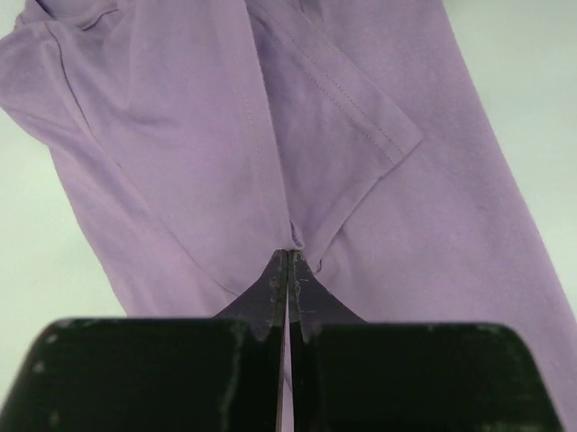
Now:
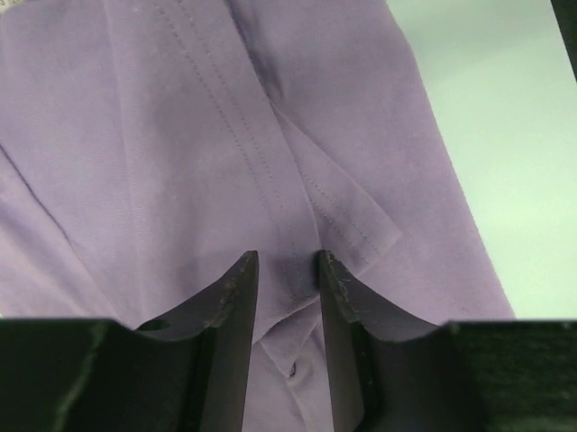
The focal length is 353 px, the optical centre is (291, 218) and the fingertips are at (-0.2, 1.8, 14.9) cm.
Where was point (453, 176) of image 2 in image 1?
[469, 82]
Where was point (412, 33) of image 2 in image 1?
out of view
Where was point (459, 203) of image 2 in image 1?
[475, 106]
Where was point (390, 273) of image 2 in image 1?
[412, 174]
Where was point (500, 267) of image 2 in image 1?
[515, 165]
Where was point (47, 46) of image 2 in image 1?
out of view
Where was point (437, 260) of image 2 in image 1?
[455, 160]
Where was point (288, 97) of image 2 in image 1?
[327, 22]
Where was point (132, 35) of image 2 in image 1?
out of view
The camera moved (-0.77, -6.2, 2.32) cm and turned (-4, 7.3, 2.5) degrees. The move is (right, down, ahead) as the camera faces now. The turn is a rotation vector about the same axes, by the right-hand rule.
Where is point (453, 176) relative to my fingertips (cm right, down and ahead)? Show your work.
Match in image 1: (469, 82)
Lens distortion: small
Corrected for the turn = (469, 82) rotated by (4, -7.3, -2.5) degrees = (414, 54)
Disparity in y = 54 - 176 = -122 px
Pixels from centre = 54 - 218 = -164 px
Depth = (focal length × move down - pixels from centre × move ahead) / disparity = (353 × (-6.2) - (-164) × 2.32) / (-122) = (-2188.6 - (-380.48)) / (-122) = -1808.12 / (-122) = 14.8 cm
Right of the camera = (x - centre x) × depth / focal length = (453 - 291) × 14.8 / 353 = 6.8 cm
Down from the camera = (y - centre y) × depth / focal length = (176 - 218) × 14.8 / 353 = -1.8 cm
From the fingertips = (right, down, depth) - fingertips = (6.8, -1.8, 14.8) - (-0.2, 1.8, 14.9) = (7.0, -3.6, -0.1) cm
Between the fingers? no
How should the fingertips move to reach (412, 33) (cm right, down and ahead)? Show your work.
Match in image 1: out of view, so can't triangulate
Depth ≈ 14.2 cm
Right of the camera = (x - centre x) × depth / focal length = (412 - 291) × 14.2 / 353 = 4.9 cm
Down from the camera = (y - centre y) × depth / focal length = (33 - 218) × 14.2 / 353 = -7.4 cm
From the fingertips = (right, down, depth) - fingertips = (4.9, -7.4, 14.2) - (-0.2, 1.8, 14.9) = (5.1, -9.2, -0.7) cm
Between the fingers? no
